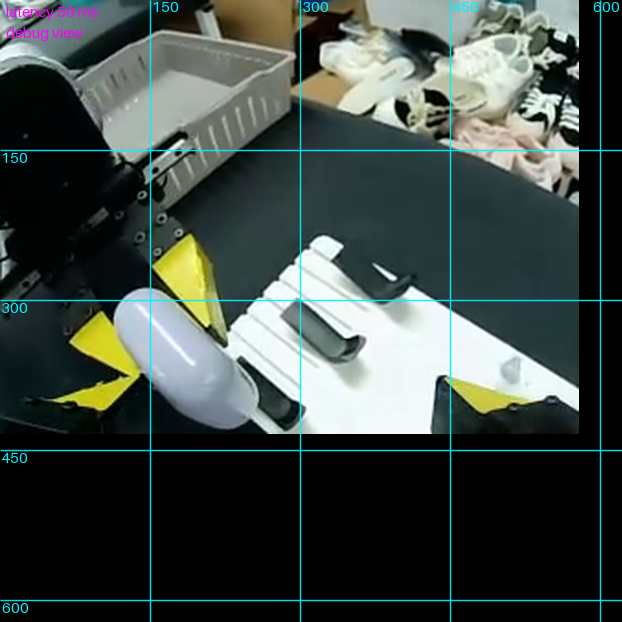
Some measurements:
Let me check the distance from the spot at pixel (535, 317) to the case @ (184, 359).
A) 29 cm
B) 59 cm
A
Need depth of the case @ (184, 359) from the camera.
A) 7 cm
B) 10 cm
B
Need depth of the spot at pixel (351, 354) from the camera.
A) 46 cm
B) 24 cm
B
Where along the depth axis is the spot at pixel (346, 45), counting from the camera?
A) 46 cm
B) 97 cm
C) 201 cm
B
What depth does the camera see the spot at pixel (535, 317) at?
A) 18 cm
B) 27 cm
B
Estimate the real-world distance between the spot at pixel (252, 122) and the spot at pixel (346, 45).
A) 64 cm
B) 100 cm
A
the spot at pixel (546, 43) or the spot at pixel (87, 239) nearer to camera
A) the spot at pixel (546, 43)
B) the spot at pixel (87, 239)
B
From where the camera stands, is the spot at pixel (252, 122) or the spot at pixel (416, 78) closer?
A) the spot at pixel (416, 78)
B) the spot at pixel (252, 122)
B
